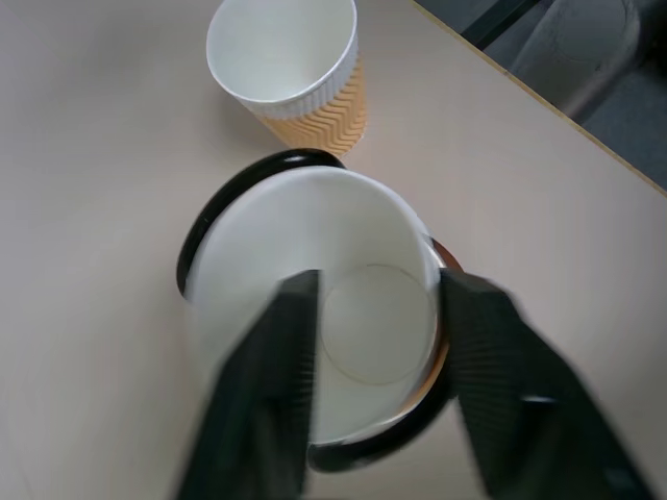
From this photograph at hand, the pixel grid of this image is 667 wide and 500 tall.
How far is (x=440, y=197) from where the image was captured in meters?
0.232

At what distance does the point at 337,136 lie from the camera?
22.6 cm

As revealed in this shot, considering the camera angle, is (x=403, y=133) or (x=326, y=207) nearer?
(x=326, y=207)

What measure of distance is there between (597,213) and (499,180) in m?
0.052

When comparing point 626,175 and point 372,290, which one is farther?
point 626,175

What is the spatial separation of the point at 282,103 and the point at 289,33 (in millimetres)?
56

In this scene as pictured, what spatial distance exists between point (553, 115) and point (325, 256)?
6.55 inches

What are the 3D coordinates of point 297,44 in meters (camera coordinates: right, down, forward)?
(-0.019, -0.108, 0.212)

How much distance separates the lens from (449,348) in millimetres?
89

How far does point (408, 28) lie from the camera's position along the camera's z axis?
25.8 centimetres

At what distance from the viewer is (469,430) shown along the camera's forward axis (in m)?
0.083

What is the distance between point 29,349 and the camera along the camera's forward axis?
273 millimetres

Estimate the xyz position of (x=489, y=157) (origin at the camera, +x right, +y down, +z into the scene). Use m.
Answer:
(0.088, -0.053, 0.232)

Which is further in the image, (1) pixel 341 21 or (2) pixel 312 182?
(1) pixel 341 21

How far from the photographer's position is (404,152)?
0.795 ft

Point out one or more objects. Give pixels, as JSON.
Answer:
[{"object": "paper cups", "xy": [292, 74]}]

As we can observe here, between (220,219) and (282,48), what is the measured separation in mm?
127

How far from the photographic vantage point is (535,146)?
0.750 feet
